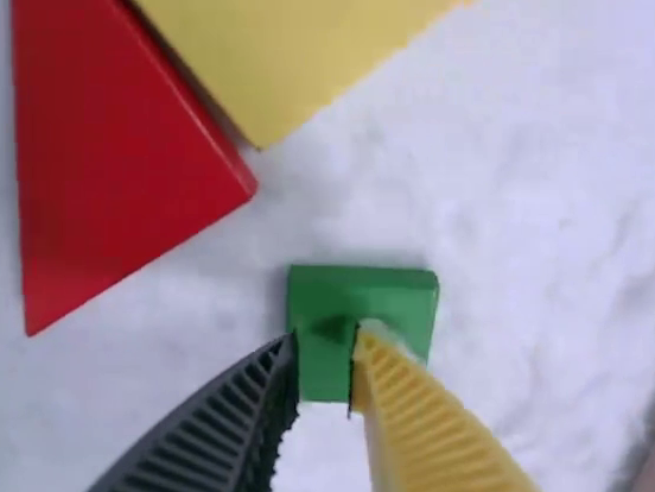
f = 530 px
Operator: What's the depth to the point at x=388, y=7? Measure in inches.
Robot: 3.8 inches.
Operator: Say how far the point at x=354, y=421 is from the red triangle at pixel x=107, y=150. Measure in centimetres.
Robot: roughly 9.6 centimetres
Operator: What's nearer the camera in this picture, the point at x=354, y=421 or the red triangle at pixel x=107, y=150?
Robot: The red triangle at pixel x=107, y=150 is in front.
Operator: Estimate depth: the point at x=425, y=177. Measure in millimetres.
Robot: 120 millimetres.
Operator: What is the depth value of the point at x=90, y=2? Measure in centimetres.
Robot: I'd say 9.8 centimetres.
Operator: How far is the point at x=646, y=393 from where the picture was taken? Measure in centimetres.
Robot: The point at x=646, y=393 sits about 14.7 centimetres away.
